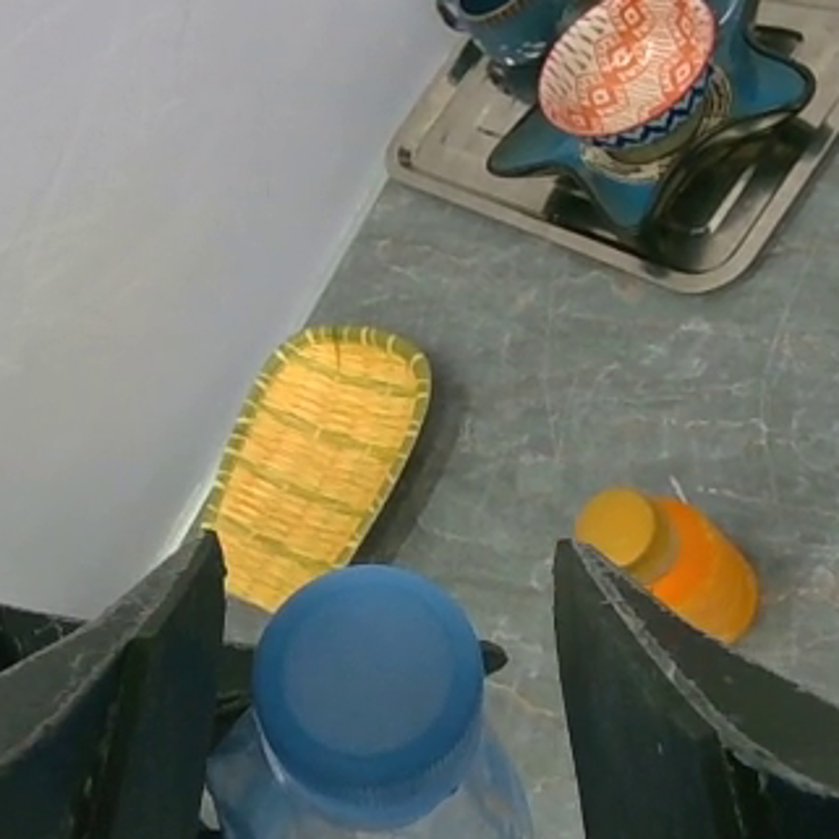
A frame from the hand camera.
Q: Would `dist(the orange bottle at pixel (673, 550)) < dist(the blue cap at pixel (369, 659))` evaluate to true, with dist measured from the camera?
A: no
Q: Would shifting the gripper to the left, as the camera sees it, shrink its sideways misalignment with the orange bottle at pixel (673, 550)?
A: no
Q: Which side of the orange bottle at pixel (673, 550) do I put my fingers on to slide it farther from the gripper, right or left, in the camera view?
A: left
